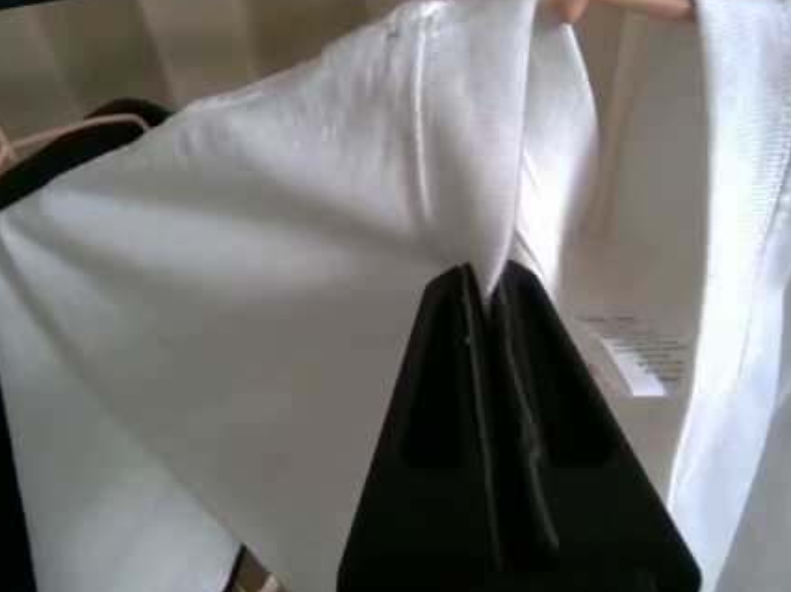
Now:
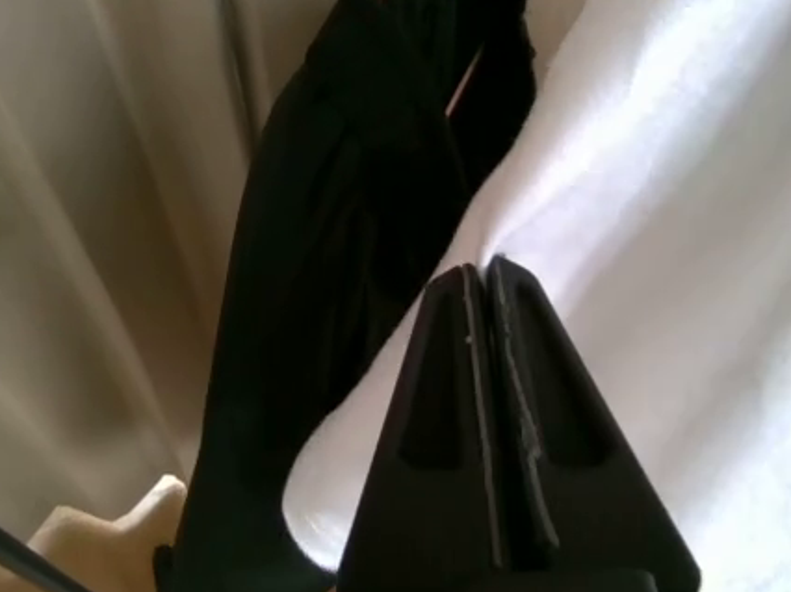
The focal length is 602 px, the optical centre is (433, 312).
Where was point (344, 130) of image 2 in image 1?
out of view
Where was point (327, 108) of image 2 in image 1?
out of view
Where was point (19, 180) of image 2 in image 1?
out of view
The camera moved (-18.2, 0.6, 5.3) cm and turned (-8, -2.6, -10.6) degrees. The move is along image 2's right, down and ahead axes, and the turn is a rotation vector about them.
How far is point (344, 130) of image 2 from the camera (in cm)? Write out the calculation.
In image 1: out of view, so can't triangulate
Depth ≈ 22.4 cm
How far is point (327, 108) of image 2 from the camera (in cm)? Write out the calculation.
In image 1: out of view, so can't triangulate
Depth ≈ 21.9 cm
